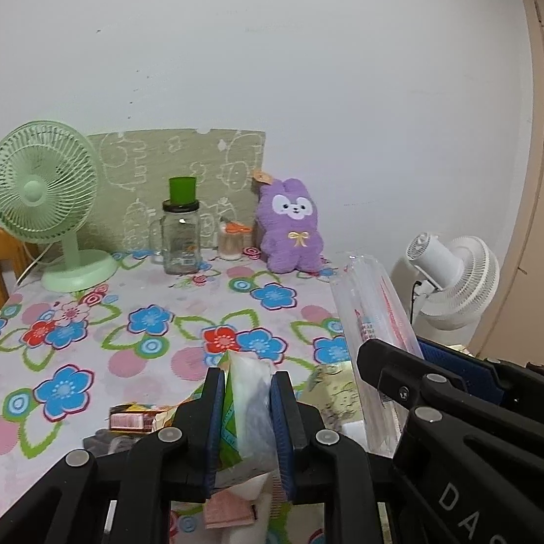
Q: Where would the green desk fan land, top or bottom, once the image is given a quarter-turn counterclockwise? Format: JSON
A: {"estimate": "bottom"}
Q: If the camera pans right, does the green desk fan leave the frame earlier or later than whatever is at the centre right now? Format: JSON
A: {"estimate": "earlier"}
